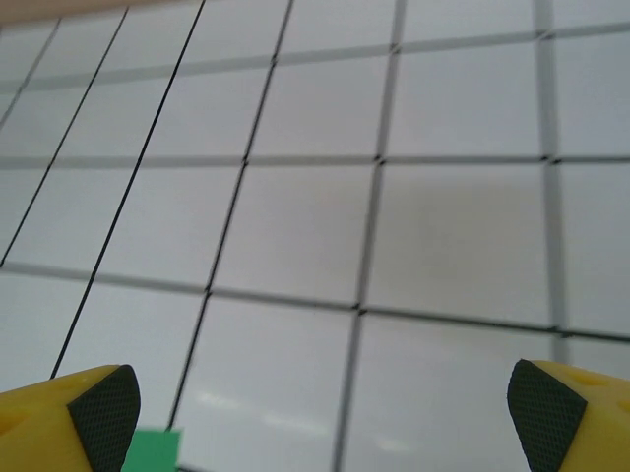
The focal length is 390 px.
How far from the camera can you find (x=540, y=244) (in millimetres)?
207

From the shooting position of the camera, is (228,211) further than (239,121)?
No

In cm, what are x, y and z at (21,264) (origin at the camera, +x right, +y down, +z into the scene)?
(-23.7, 1.9, 31.1)

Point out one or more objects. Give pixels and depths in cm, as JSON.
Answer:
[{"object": "sheet", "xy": [154, 451], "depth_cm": 21.9}]

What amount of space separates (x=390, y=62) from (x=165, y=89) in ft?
0.656

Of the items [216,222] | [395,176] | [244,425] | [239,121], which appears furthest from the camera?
[239,121]

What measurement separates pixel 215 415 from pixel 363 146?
7.53 inches

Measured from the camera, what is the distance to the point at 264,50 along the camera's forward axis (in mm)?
332

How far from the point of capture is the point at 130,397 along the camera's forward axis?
0.299 feet

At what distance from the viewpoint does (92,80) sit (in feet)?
1.278

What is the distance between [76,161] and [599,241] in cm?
39.4

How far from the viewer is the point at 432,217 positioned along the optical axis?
0.230m

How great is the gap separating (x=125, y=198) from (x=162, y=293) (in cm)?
9.9

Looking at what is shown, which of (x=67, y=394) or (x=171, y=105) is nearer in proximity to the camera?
(x=67, y=394)

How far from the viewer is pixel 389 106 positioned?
27.1cm

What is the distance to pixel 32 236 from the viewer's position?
320 millimetres

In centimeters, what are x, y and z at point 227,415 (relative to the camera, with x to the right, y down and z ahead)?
(-4.8, 9.8, 21.6)

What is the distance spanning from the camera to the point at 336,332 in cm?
21.8
